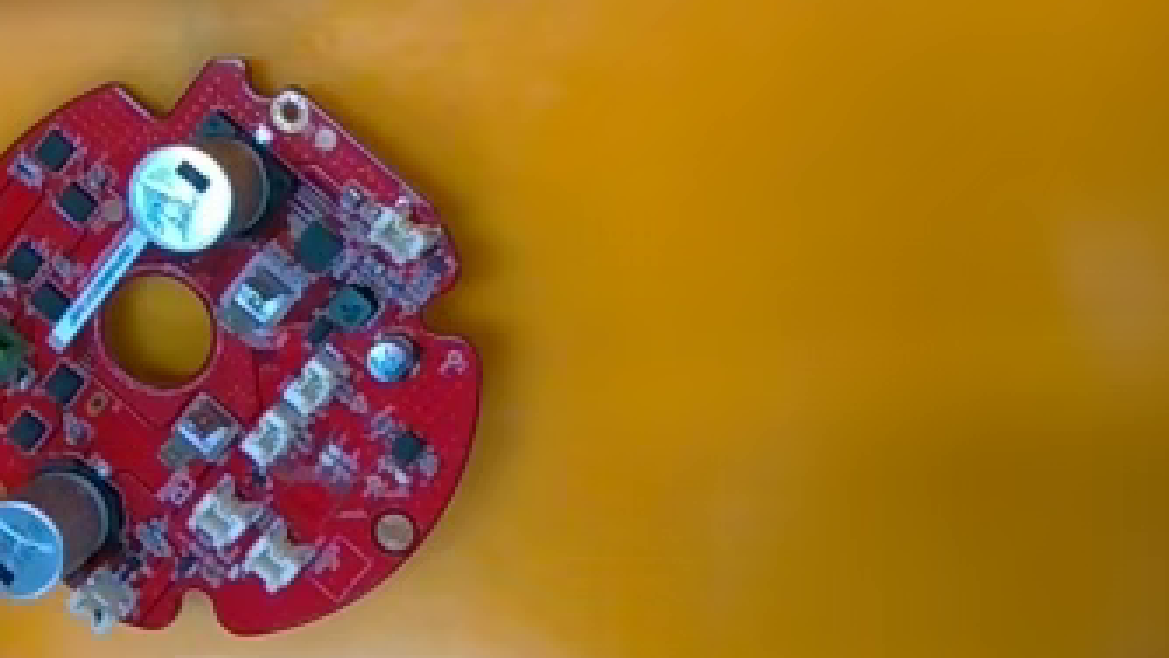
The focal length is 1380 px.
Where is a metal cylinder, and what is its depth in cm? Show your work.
Location: (50, 526)
Edge pixels: (17, 496), (70, 578)
Span in the image = √((70 - 17)² + (578 - 496)²) = 98 px
True span ≈ 1.5 cm
Distance = focal length · true span / span in the image = 1380 · 1.5 / 98 = 21.1 cm
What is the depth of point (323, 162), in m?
0.214
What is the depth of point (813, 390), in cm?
23.5
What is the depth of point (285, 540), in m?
0.221
